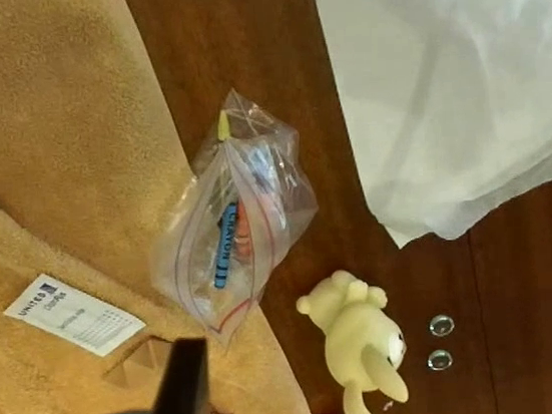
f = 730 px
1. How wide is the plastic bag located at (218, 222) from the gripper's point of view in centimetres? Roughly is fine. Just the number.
7
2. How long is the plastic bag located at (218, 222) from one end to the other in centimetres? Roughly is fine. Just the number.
14
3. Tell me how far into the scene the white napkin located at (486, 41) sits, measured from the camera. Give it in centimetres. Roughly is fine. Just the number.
45
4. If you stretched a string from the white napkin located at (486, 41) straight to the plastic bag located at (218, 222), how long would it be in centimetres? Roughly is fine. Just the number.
20
